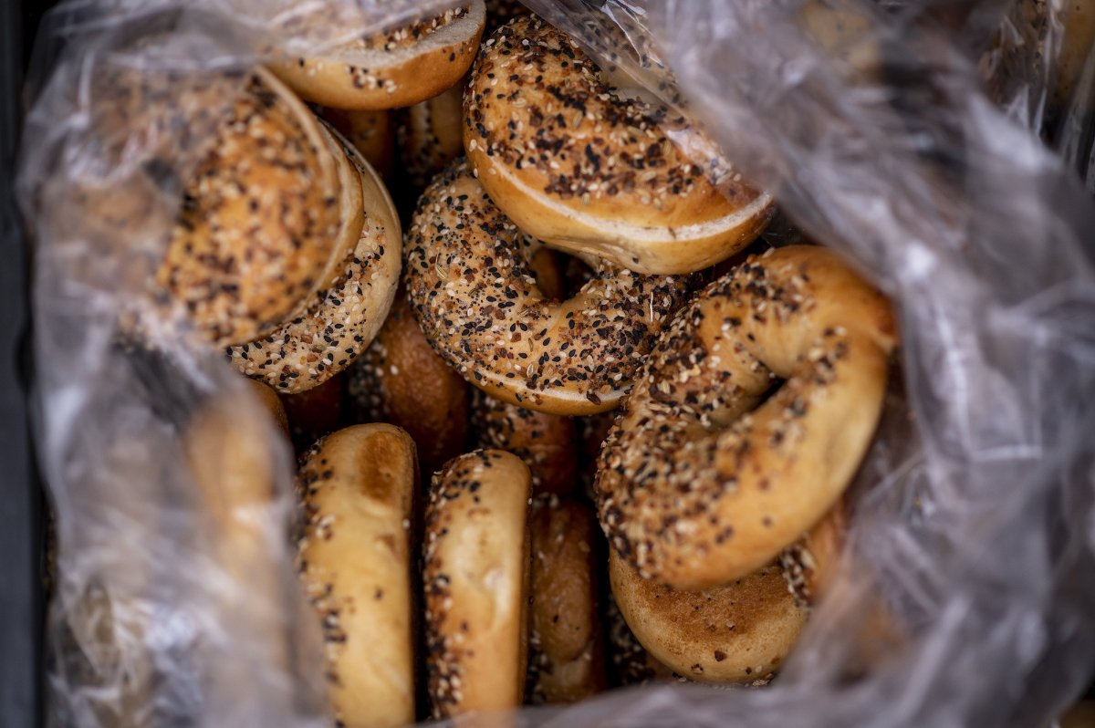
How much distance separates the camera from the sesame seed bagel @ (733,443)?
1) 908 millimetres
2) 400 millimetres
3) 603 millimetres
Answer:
2
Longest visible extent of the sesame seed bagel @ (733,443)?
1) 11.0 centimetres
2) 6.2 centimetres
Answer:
1
